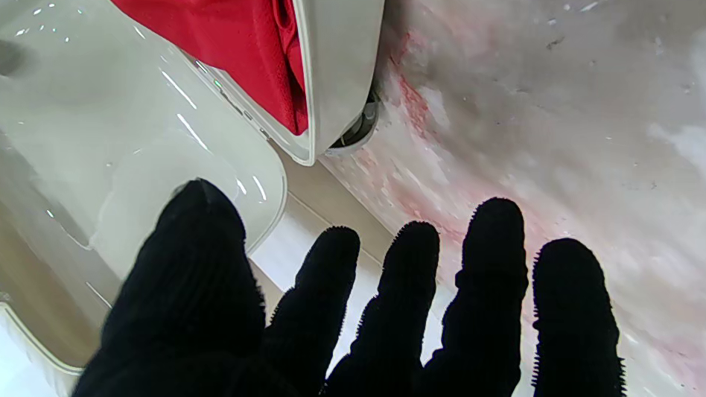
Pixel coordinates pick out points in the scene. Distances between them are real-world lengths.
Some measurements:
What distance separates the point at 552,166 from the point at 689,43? 7.8 cm
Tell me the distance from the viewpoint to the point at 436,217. 32.5 cm
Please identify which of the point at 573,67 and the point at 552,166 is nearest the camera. the point at 573,67
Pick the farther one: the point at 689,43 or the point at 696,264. the point at 696,264
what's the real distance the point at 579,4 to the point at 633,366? 22.0 cm
